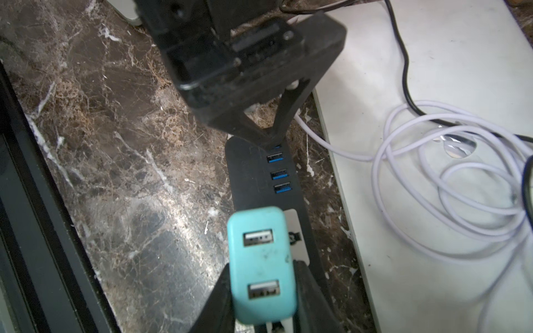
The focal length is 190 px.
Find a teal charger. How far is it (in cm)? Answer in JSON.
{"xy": [261, 269], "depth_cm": 7.3}
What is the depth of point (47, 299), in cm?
14.8
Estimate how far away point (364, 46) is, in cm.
18.1
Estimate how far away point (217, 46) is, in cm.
6.7
